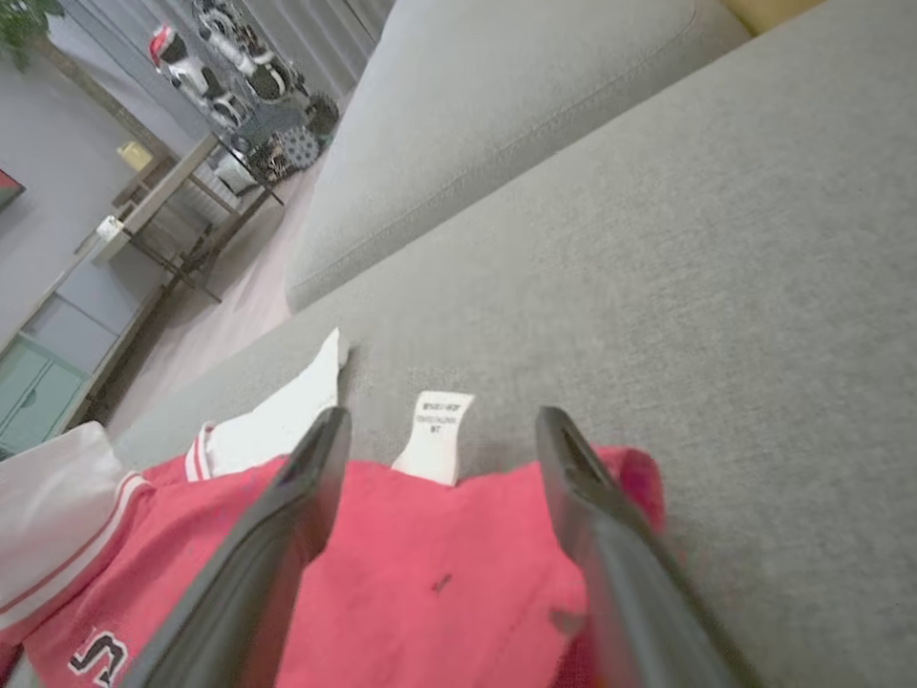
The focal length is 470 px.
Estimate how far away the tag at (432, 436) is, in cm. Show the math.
Physical span ≈ 3.1 cm
Opposite edges: (424, 478), (441, 391)
Span in pixels = sqrt((441 - 424)^2 + (478 - 391)^2) = 89 px
Distance = focal length * physical span / span in pixels = 470 * 3.1 / 89 = 16.4 cm
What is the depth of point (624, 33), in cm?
41.5
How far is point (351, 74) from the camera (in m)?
3.140
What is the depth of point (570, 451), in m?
0.095
